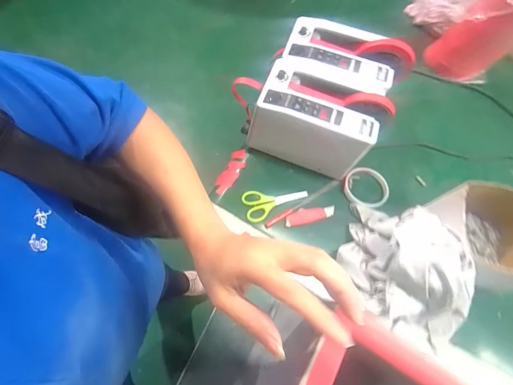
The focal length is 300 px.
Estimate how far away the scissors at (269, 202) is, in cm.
59.3
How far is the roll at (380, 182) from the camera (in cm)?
59.2
